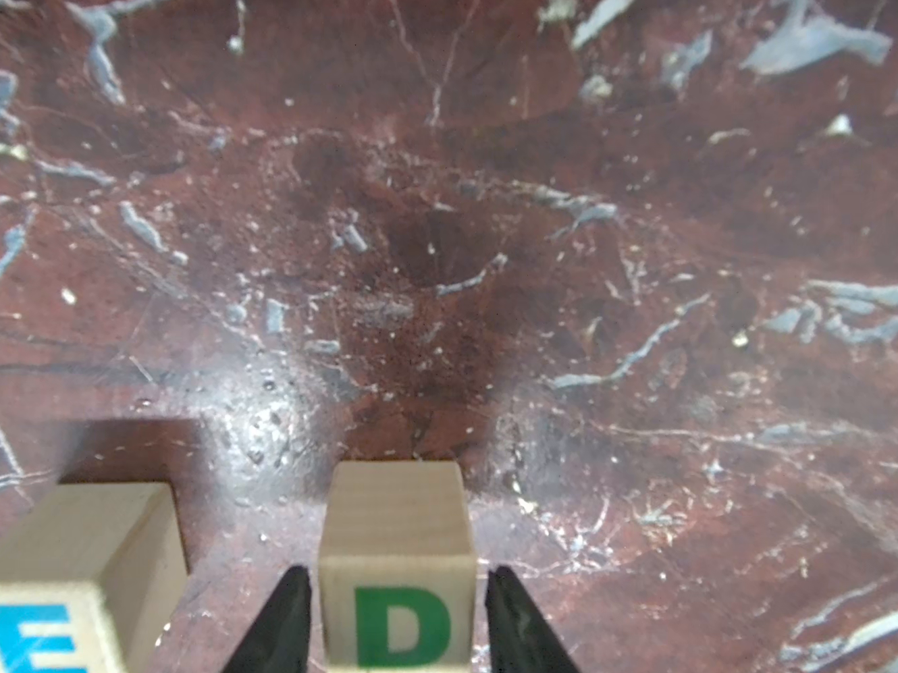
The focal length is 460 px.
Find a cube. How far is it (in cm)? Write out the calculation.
Position in the image: (395, 558)
Edges: (319, 571), (477, 571)
Span in pixels = 477 − 319 = 158 px
Physical span ≈ 2.9 cm
Distance from the camera = focal length × physical span / span in pixels = 460 × 2.9 / 158 = 8.4 cm
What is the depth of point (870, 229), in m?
0.094
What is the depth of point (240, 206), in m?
0.092
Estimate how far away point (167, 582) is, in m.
0.109
